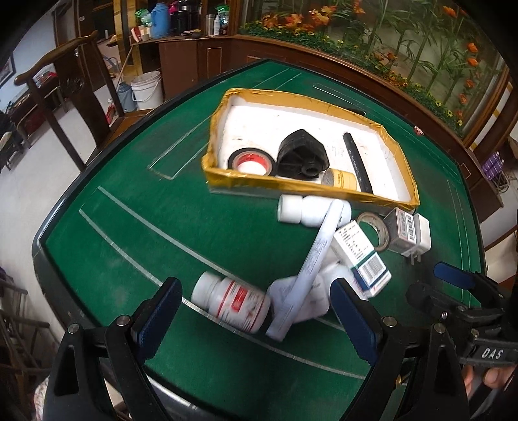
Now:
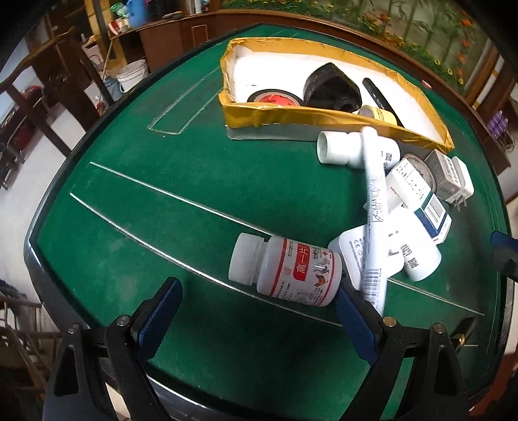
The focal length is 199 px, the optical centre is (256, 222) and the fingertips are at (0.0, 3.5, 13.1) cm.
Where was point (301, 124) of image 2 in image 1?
[265, 188]
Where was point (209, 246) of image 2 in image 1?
[182, 277]
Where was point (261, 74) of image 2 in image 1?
[248, 127]
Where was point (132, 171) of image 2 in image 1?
[131, 206]
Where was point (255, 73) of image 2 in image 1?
[244, 126]
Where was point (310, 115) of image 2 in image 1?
[271, 183]
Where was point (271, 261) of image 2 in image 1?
[219, 296]
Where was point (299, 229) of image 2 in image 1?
[250, 272]
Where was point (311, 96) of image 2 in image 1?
[281, 160]
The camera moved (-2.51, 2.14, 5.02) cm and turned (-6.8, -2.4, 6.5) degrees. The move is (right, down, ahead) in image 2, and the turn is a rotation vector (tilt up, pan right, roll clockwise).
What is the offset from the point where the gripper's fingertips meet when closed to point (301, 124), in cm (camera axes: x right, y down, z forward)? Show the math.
Same point in image 1: (265, 188)
Lens distortion: too large to triangulate
Estimated depth ≈ 15.0 cm
Right of the camera ≈ 3.8 cm
Down from the camera ≈ -8.3 cm
Offset = (right, down, depth) - fingertips = (3.8, -8.3, 15.0) - (0.0, 3.5, 13.1) = (3.8, -11.8, 1.9) cm
Between the fingers? no
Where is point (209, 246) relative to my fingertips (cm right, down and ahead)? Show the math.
Same point in image 1: (182, 277)
Lens distortion: too large to triangulate
Estimated depth ≈ 13.7 cm
Right of the camera = (x - centre x) × depth / focal length = (209 - 256) × 13.7 / 199 = -3.2 cm
Down from the camera = (y - centre y) × depth / focal length = (246 - 222) × 13.7 / 199 = 1.7 cm
Offset = (right, down, depth) - fingertips = (-3.2, 1.7, 13.7) - (0.0, 3.5, 13.1) = (-3.2, -1.8, 0.6) cm
Between the fingers? maybe
